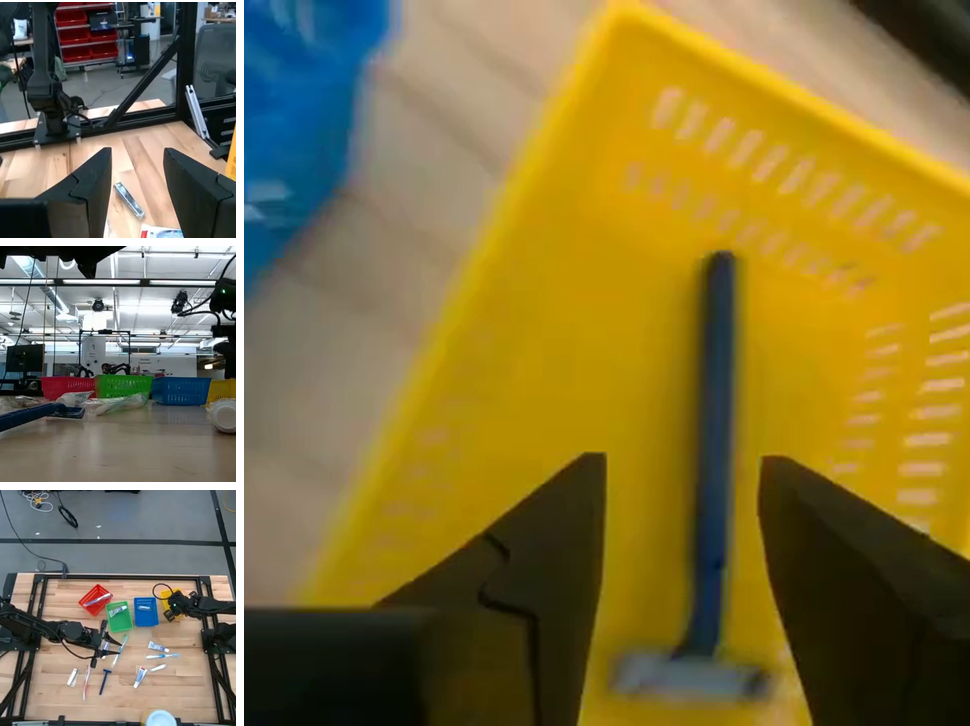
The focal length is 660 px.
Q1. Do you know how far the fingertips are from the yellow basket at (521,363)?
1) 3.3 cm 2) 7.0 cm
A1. 2) 7.0 cm

